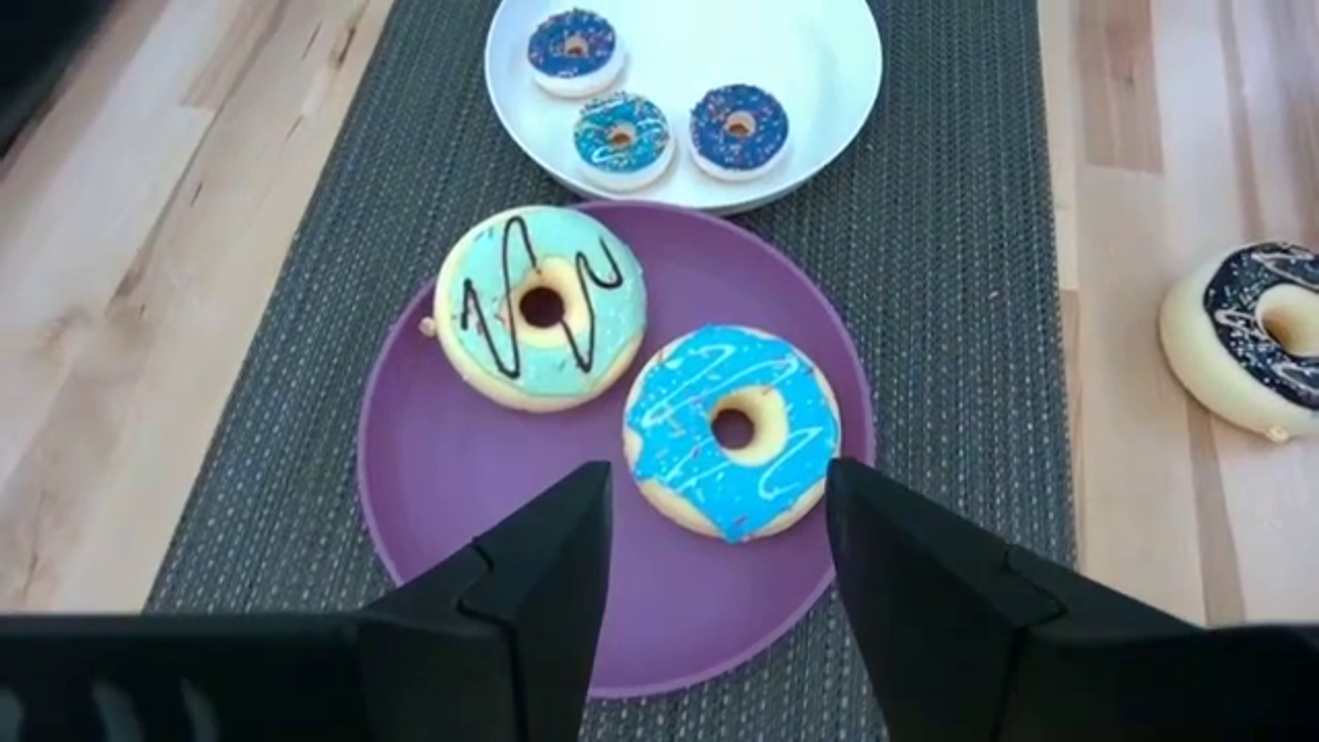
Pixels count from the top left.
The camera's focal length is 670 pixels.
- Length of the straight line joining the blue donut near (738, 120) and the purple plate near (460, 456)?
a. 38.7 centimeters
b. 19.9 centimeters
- b
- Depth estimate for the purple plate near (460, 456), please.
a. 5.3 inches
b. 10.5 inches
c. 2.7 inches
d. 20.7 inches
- b
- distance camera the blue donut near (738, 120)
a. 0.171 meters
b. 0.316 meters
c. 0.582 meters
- b
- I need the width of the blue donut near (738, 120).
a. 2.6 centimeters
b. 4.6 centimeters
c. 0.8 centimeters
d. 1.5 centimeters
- b
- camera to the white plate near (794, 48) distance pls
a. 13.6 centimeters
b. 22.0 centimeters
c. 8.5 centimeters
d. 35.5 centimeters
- d
